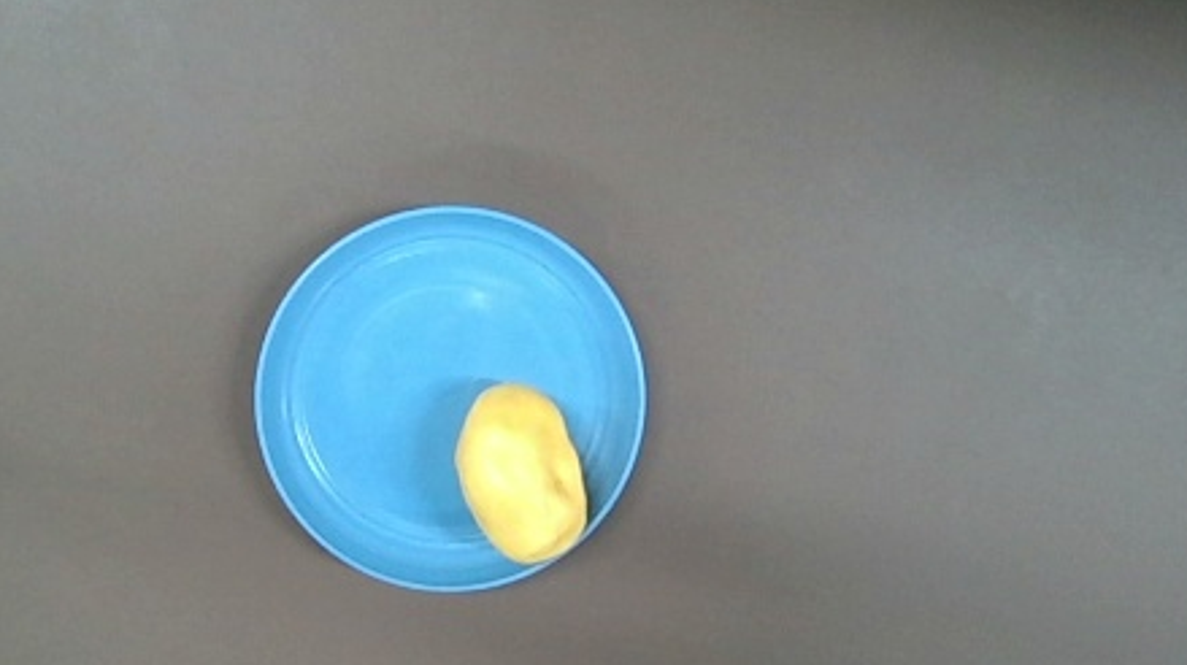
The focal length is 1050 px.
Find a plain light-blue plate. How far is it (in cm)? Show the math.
Location: (433, 306)
Endpoints: (296, 512), (605, 280)
Size in the image = √((605 - 296)² + (512 - 280)²) = 386 px
Real size ≈ 20.0 cm
Depth = focal length · real size / size in the image = 1050 · 20.0 / 386 = 54.4 cm
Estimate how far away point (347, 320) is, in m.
0.539
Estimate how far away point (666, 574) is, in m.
0.572
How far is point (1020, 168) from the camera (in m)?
0.542
